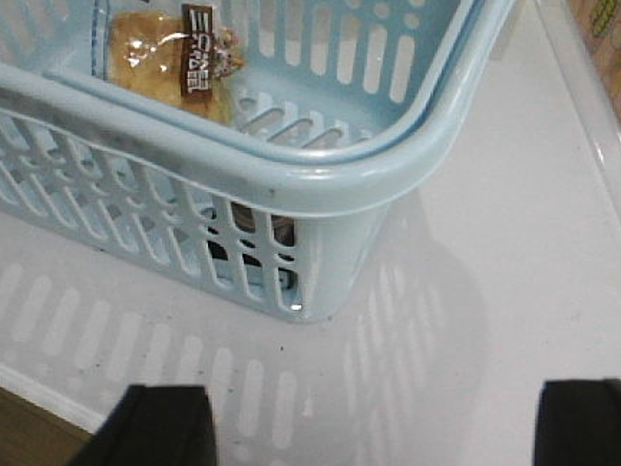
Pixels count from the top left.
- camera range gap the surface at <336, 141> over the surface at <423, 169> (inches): 8.8
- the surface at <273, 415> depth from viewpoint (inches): 15.1
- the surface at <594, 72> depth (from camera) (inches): 20.8
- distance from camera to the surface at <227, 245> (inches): 13.4
